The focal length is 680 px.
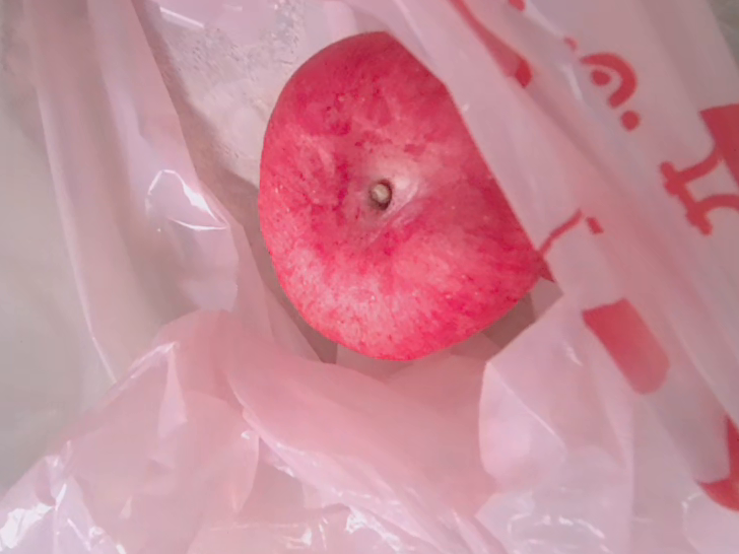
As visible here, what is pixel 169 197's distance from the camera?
25.7 cm

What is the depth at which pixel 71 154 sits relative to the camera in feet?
0.85

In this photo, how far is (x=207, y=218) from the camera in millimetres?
251

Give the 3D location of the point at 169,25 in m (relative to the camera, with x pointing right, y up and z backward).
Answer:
(-0.079, 0.092, -0.253)

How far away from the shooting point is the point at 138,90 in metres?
0.25

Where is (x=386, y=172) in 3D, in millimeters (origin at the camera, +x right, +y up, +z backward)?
(3, 23, -159)

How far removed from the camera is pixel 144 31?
25.5 cm

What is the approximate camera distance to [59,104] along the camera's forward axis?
258mm

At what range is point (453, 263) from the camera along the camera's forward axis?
0.516 feet

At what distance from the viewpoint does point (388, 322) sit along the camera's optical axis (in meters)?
0.17

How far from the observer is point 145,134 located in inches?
10.07
